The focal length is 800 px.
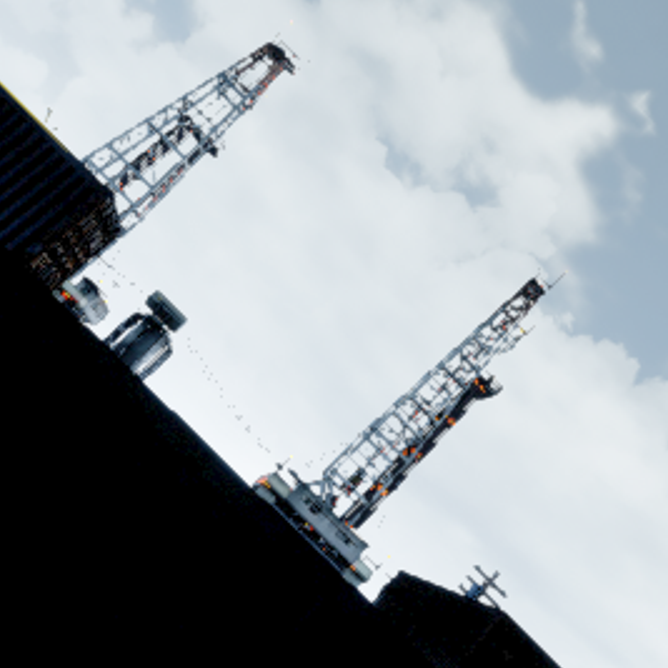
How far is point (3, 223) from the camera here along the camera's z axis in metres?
18.0

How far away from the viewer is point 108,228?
790 inches

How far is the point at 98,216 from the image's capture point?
19.0 m

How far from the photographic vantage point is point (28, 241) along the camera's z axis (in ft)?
59.0
